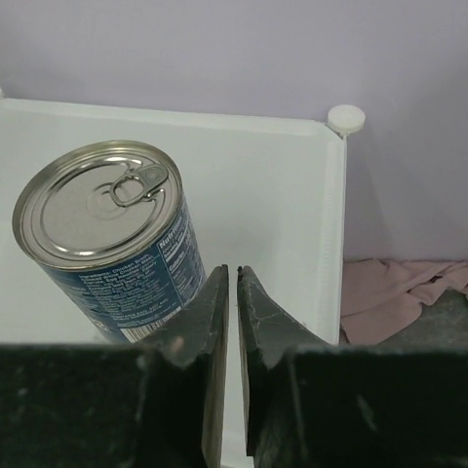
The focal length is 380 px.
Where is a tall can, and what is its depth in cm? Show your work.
Position in the image: (101, 218)
Opposite edges: (60, 287), (179, 174)
Size in pixels = √((179 − 60)² + (287 − 174)²) = 164 px
Real size ≈ 8.1 cm
Depth = focal length × real size ÷ size in pixels = 380 × 8.1 ÷ 164 = 18.8 cm
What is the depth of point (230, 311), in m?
0.27
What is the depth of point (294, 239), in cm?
29.7
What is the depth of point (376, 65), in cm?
35.7
